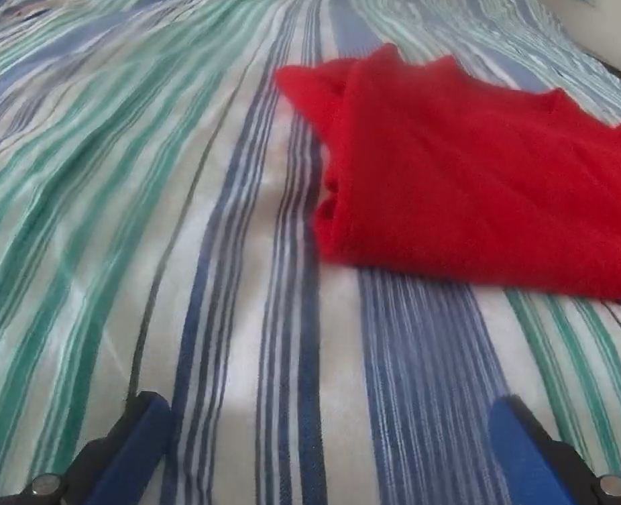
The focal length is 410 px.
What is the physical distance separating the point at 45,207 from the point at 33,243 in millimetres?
22

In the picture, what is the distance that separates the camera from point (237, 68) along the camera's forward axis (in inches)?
11.26

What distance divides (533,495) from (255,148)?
189 millimetres

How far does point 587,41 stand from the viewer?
144.1 centimetres

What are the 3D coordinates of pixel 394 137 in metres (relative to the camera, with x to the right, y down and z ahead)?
(0.040, -0.056, 0.191)

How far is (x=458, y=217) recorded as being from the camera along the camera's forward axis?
0.527 feet

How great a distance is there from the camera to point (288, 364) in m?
0.12

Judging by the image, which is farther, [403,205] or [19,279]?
[403,205]

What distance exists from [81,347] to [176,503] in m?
0.06

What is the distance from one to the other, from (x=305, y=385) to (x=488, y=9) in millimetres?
1303

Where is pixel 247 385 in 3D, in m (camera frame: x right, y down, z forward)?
(-0.018, 0.037, 0.110)

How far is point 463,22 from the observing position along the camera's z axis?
0.82m

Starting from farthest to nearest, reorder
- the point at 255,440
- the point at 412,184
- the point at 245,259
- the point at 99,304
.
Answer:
the point at 412,184 → the point at 245,259 → the point at 99,304 → the point at 255,440

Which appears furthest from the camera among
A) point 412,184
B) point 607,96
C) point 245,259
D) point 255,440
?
point 607,96

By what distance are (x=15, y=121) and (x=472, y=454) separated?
292 mm

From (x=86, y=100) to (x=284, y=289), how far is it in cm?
19.6

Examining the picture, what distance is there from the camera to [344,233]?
0.15 m

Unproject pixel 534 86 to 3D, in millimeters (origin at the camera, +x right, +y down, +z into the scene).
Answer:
(248, -192, 390)

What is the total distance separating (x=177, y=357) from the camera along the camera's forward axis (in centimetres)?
11.3

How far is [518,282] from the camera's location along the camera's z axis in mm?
158

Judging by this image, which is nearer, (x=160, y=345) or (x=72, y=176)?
(x=160, y=345)

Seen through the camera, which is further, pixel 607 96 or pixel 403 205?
pixel 607 96

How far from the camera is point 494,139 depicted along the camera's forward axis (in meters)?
0.23
